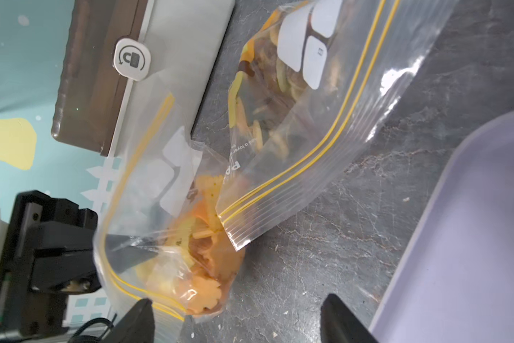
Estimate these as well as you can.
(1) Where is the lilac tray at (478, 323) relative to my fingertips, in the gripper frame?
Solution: Right: 12.1 cm, down: 2.6 cm, forward: 1.6 cm.
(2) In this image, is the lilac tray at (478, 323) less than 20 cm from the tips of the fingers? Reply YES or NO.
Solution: YES.
